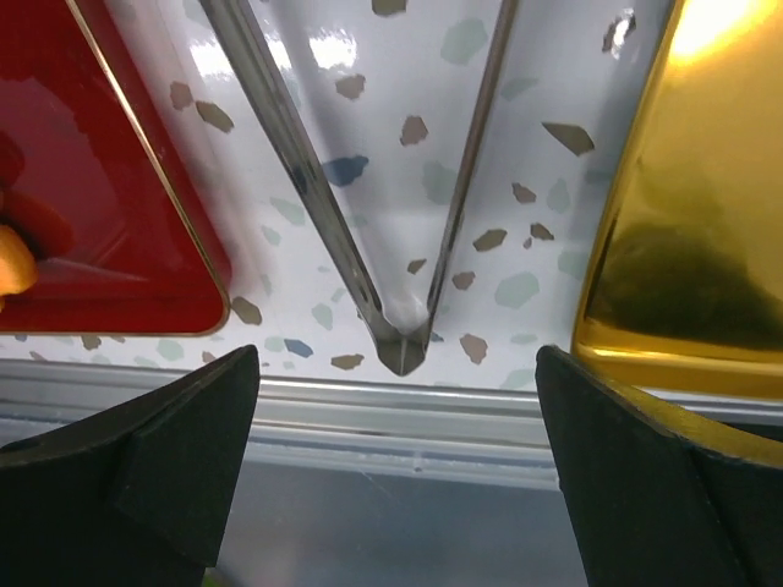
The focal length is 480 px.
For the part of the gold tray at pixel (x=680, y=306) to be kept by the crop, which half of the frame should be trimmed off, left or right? left
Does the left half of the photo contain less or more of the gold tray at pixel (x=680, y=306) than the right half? less
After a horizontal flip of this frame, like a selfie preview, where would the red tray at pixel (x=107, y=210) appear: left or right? right
